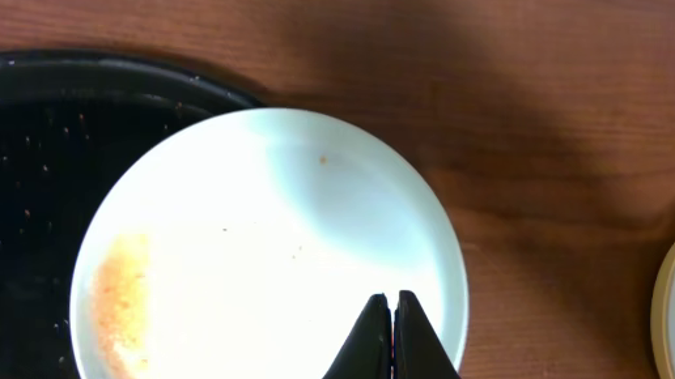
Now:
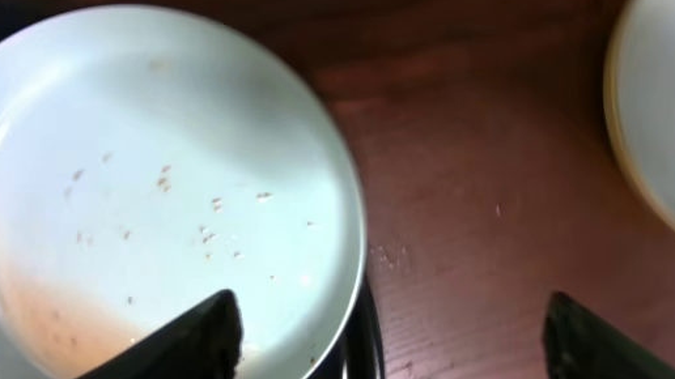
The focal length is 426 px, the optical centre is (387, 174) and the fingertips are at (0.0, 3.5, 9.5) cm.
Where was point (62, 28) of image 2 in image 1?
[274, 116]
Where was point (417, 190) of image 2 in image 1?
[488, 332]
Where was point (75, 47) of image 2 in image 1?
[274, 131]
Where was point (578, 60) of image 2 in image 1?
[637, 264]
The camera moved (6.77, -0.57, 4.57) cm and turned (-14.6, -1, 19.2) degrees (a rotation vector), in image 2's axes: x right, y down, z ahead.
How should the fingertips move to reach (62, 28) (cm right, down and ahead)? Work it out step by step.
Match in image 1: (274, 116)
Lens distortion: small
With the camera's turn undone = (274, 116) rotated by (14.6, 1, -19.2) degrees = (243, 45)
Disparity in x = 243 - 62 = 181 px
Pixels from centre = 243 - 387 = -144 px
Depth = (focal length * move right - pixels from centre * move ahead) / disparity = (426 * 6.77 - (-144) * 4.57) / 181 = (2884.02 - (-658.08)) / 181 = 3542.1 / 181 = 19.6 cm
Right of the camera: about -15.2 cm
Down from the camera: about -6.9 cm
From the fingertips = (right, down, depth) - fingertips = (-15.2, -6.9, 19.6) - (0.0, 3.5, 9.5) = (-15.2, -10.4, 10.1) cm
Between the fingers? no
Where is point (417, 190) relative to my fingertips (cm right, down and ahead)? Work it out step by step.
Match in image 1: (488, 332)
Lens distortion: small
With the camera's turn undone = (488, 332) rotated by (14.6, 1, -19.2) degrees = (518, 179)
Disparity in x = 518 - 417 = 101 px
Pixels from centre = 518 - 387 = 131 px
Depth = (focal length * move right - pixels from centre * move ahead) / disparity = (426 * 6.77 - 131 * 4.57) / 101 = (2884.02 - 598.67) / 101 = 2285.35 / 101 = 22.6 cm
Right of the camera = (x - centre x) * depth / focal length = (417 - 387) * 22.6 / 426 = 1.6 cm
Down from the camera = (y - centre y) * depth / focal length = (190 - 174) * 22.6 / 426 = 0.8 cm
From the fingertips = (right, down, depth) - fingertips = (1.6, 0.8, 22.6) - (0.0, 3.5, 9.5) = (1.6, -2.7, 13.1) cm
Between the fingers? no
